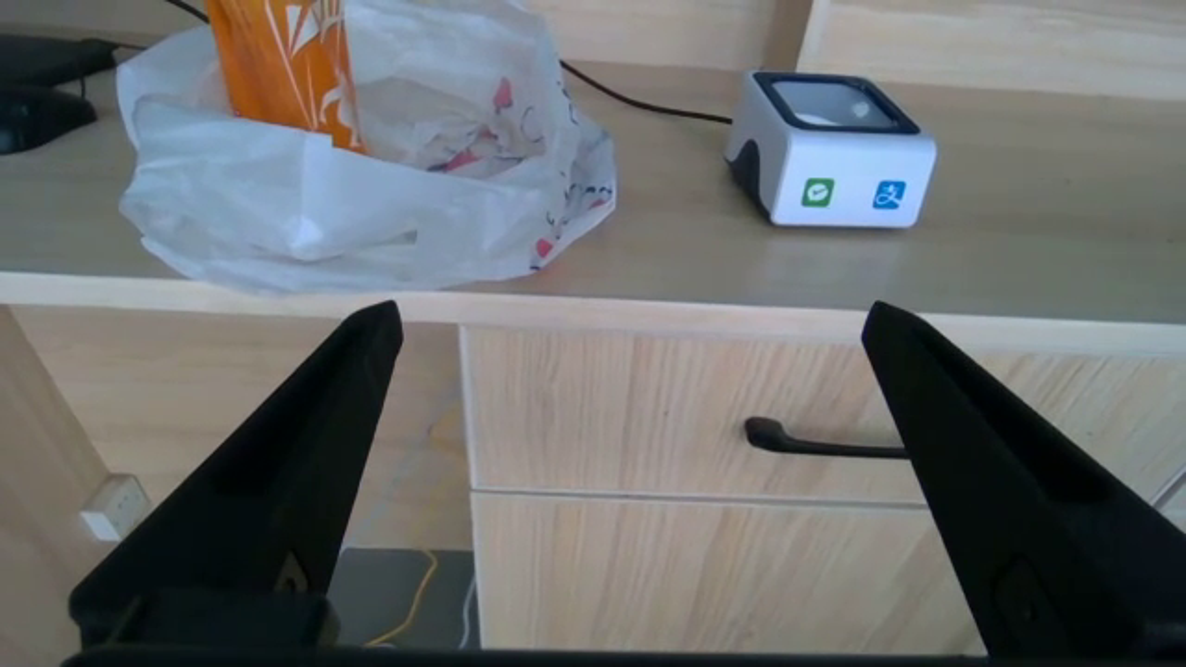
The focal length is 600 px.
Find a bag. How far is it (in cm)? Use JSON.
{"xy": [269, 212], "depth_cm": 23.9}
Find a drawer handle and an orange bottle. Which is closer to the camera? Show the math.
Drawer handle: pixel (768, 436), depth ~ 33.7 cm
Orange bottle: pixel (278, 36), depth ~ 27.2 cm
Depths: 27.2 < 33.7
Answer: orange bottle
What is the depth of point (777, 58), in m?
0.675
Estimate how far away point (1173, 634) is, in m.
0.061
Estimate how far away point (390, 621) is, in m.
1.099
